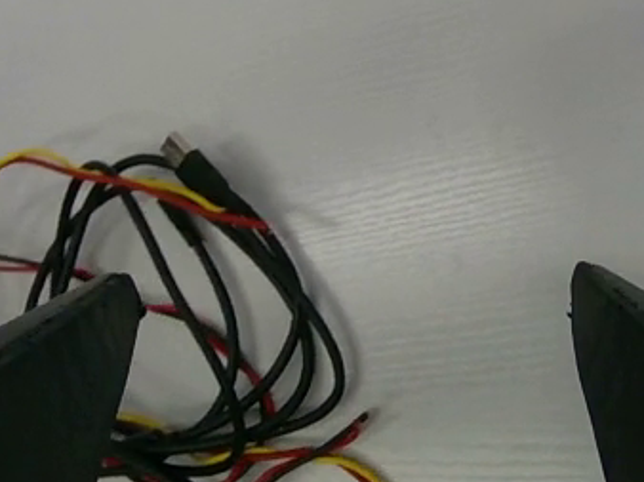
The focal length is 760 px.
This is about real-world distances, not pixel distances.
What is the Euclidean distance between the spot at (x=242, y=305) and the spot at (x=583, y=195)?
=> Approximately 16.3 centimetres.
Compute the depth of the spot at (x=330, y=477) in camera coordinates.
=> Depth: 33.9 centimetres.
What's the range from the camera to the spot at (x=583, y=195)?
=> Roughly 28.5 centimetres from the viewpoint.
